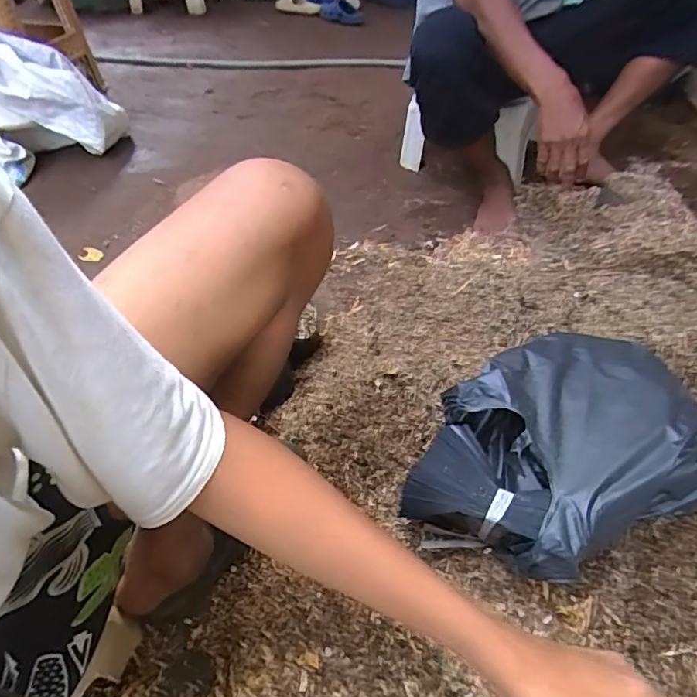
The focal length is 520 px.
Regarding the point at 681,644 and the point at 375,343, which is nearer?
the point at 681,644

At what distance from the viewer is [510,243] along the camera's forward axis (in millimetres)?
1038

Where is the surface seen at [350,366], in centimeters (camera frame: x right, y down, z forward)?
(0.3, 2.5, 71.4)

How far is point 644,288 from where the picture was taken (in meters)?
0.678

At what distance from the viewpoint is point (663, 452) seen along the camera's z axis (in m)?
0.435

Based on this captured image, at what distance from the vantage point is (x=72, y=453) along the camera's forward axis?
250 mm

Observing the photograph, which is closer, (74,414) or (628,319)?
(74,414)

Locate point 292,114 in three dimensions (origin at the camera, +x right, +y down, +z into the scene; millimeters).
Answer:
(-181, -755, 1700)

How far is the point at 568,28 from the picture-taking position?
3.534 feet

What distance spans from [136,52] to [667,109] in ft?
7.409

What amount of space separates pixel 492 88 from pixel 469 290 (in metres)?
0.392

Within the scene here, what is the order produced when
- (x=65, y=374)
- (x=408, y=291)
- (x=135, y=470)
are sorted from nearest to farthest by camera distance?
(x=65, y=374) < (x=135, y=470) < (x=408, y=291)

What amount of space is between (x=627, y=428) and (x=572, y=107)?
0.598 metres

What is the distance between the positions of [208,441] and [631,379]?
1.304ft

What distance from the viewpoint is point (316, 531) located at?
1.067ft

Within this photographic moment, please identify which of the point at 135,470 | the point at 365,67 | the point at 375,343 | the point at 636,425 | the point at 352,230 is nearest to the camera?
the point at 135,470

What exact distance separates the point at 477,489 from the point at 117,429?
0.311 m

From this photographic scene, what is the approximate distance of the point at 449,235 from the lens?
1152mm

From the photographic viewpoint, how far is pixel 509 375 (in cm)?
49.5

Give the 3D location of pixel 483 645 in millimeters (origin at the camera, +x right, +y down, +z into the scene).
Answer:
(82, 179, 305)

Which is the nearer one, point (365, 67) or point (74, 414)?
point (74, 414)

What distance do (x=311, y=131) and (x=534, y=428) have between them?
1.381m

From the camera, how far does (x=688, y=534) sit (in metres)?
0.512
